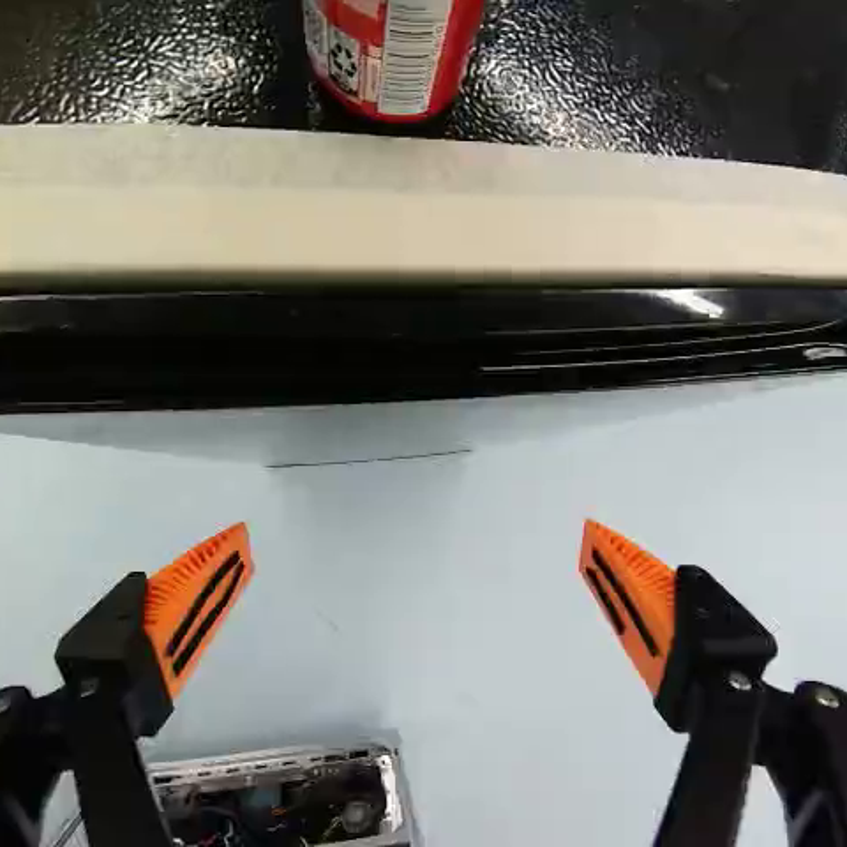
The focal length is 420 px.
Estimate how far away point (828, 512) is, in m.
1.146
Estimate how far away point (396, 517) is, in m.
0.940
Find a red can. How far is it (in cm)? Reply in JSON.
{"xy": [394, 53], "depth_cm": 12.6}
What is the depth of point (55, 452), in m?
0.836
